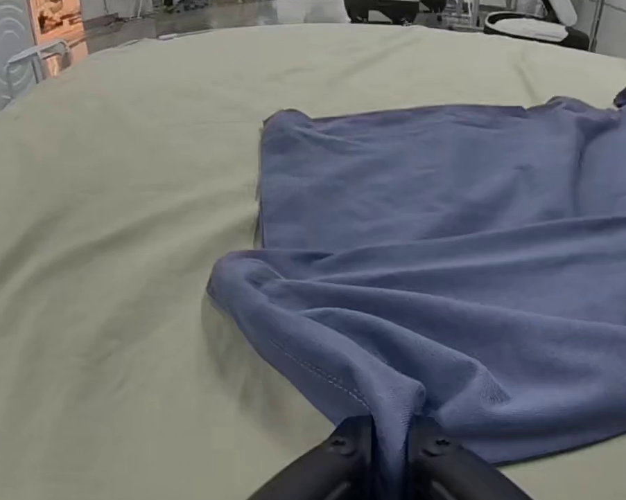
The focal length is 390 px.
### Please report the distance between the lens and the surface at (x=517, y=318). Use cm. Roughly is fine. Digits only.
15

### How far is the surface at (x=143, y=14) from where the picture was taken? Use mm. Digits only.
5793

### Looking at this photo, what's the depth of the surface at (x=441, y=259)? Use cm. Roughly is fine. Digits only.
19

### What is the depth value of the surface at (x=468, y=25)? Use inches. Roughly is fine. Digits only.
134

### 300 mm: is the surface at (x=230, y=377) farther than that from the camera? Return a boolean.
false

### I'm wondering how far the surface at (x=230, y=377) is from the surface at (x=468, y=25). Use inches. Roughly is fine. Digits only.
169

